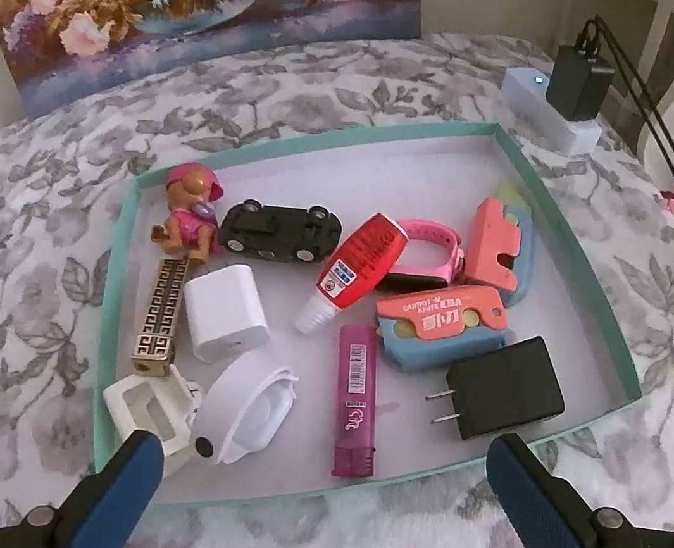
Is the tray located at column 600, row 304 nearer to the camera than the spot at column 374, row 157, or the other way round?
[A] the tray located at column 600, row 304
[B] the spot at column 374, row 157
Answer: A
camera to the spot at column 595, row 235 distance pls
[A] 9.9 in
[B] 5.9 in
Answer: A
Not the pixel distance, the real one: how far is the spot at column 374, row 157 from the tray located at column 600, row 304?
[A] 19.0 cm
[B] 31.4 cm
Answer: A
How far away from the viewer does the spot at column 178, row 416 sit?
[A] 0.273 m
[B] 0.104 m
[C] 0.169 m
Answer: C
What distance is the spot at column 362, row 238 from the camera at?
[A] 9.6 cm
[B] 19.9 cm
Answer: B
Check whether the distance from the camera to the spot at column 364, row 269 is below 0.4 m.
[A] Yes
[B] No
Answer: A
